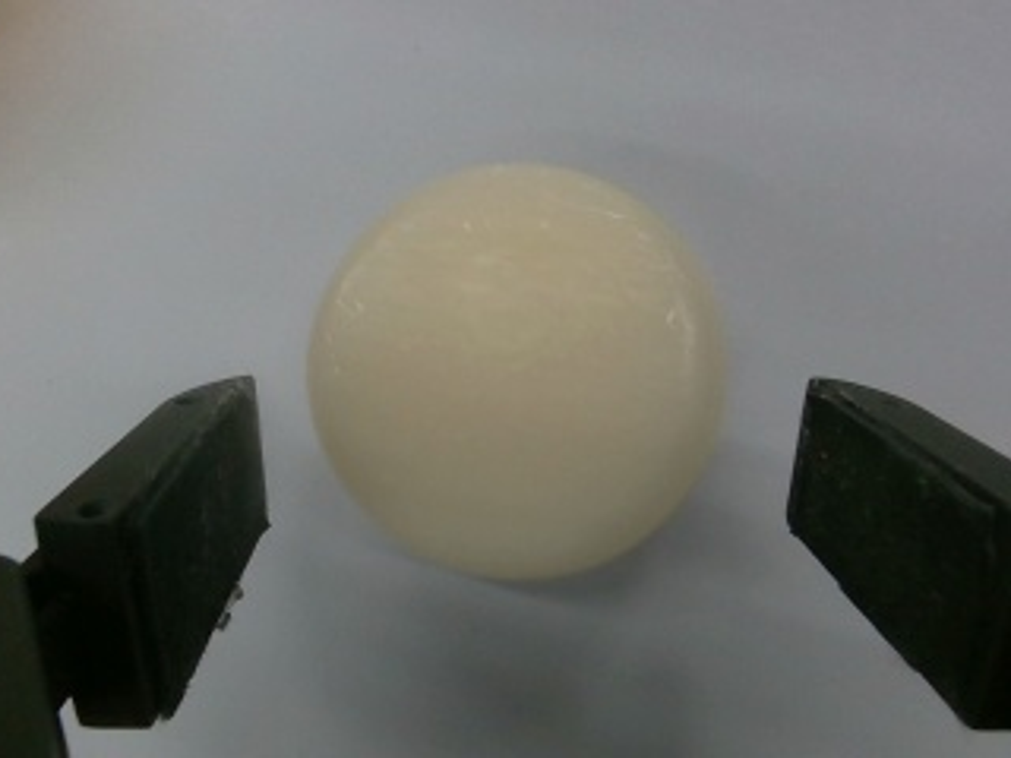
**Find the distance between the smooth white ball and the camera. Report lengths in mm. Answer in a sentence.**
It's 100 millimetres away.

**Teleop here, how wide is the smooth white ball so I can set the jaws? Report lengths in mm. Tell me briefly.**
Somewhere near 63 millimetres.

